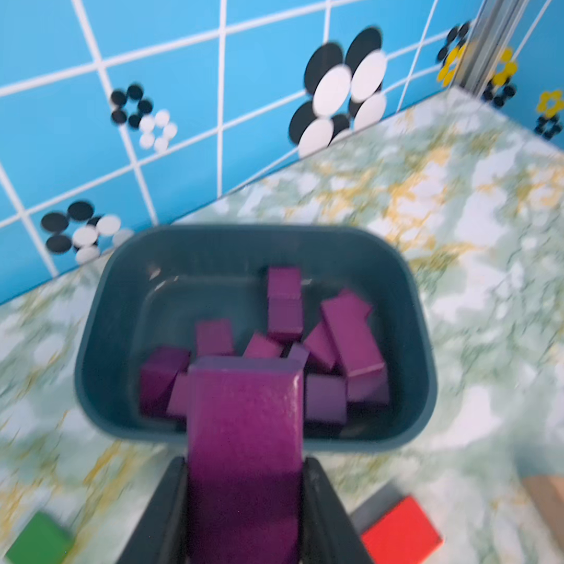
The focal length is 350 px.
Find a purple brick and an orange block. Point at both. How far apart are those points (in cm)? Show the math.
Purple brick: pixel (243, 422), depth: about 8.5 cm
Orange block: pixel (400, 539), depth: about 22.7 cm
Offset across the image: about 16.3 cm
Depth offset = 22.7 - 8.5 = 14.2 cm
Total distance = sqrt(offset across the image^2 + depth offset^2) = sqrt(16.3^2 + 14.2^2) = 21.6 cm
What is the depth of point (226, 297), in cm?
33.6
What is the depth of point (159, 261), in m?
0.323
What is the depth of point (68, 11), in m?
0.237
